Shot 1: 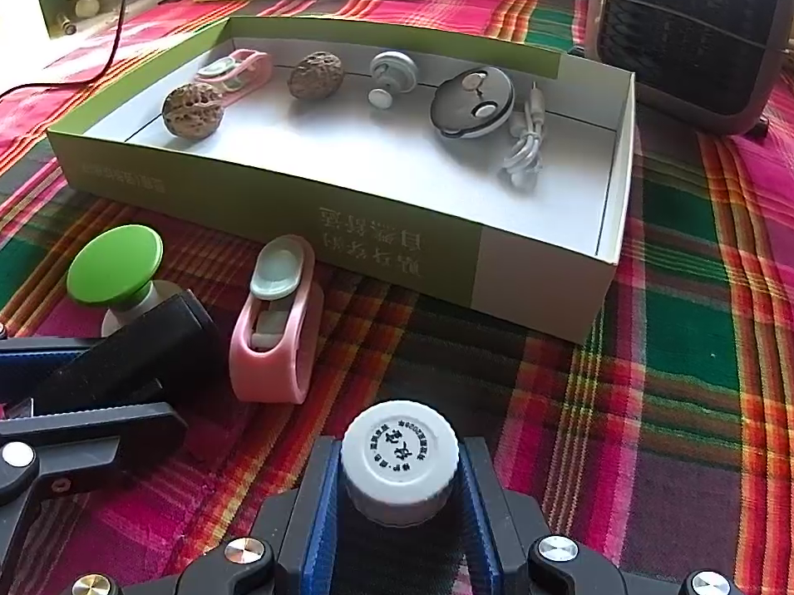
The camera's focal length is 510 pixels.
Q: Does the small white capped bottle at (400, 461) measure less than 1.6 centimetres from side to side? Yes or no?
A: no
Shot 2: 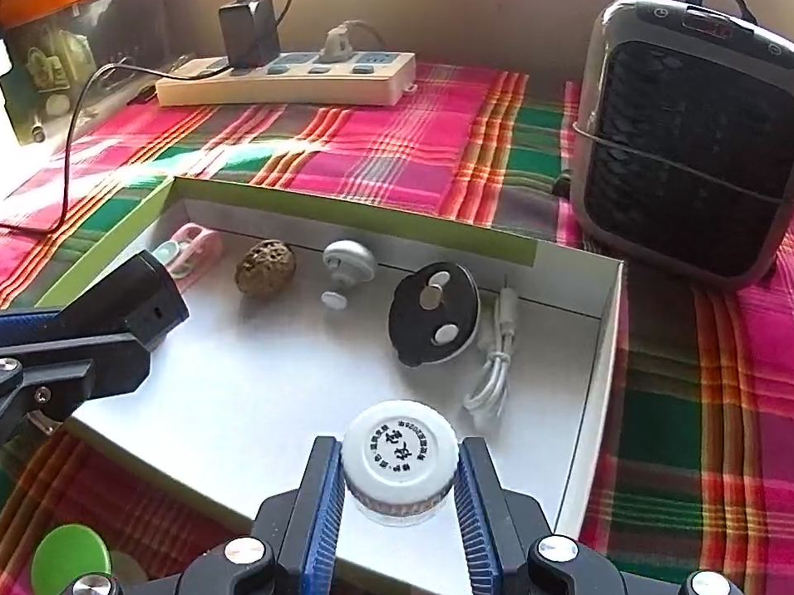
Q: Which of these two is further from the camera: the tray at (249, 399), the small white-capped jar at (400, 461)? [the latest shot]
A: the tray
